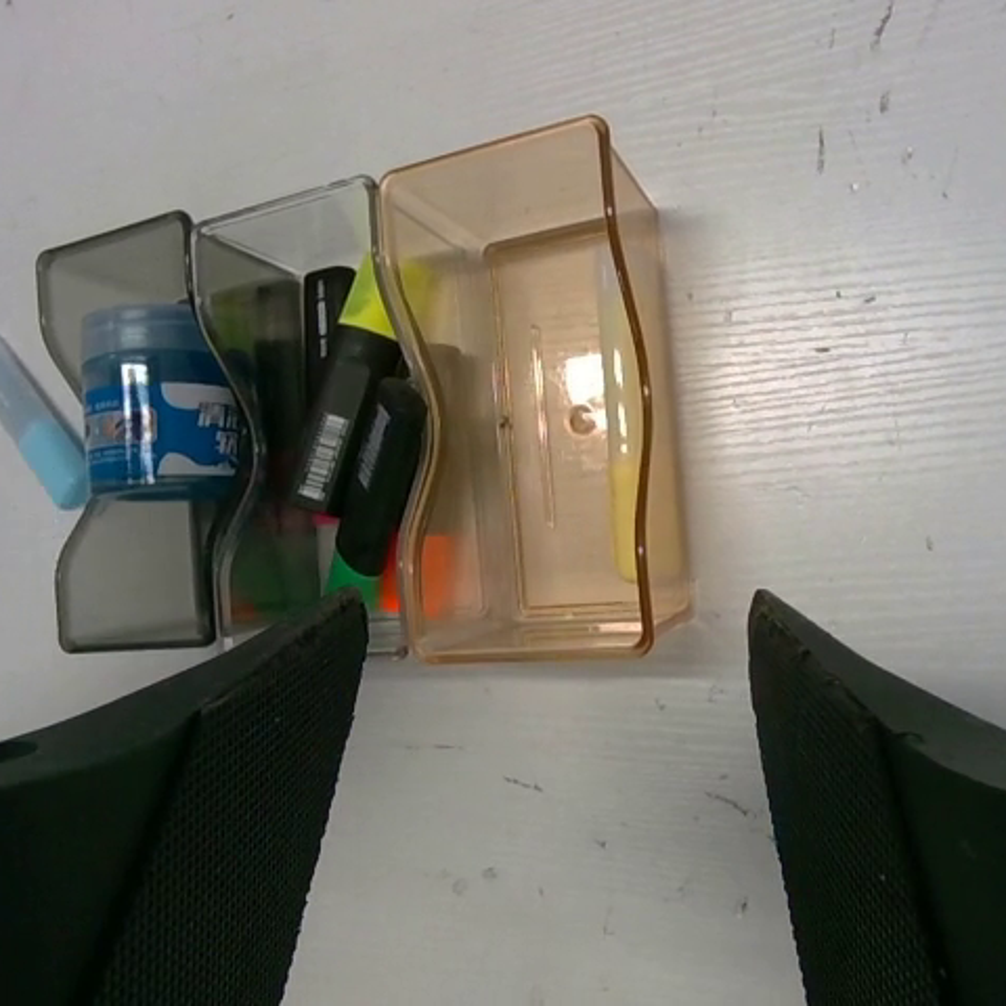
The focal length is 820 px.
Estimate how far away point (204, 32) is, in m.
0.38
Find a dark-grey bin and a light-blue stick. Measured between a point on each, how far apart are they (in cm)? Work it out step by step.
Dark-grey bin: at (118, 598), depth ≈ 33.8 cm
Light-blue stick: at (26, 420), depth ≈ 39.7 cm
Gap in the image plane ≈ 11.4 cm
Depth gap = 39.7 - 33.8 = 5.9 cm
Distance = √(gap in the image plane² + depth gap²) = √(11.4² + 5.9²) = 12.8 cm
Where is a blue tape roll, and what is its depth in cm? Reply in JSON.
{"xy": [149, 420], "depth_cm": 30.5}
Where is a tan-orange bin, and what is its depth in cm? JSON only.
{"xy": [527, 608], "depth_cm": 31.9}
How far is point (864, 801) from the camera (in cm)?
8.8
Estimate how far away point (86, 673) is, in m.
0.40
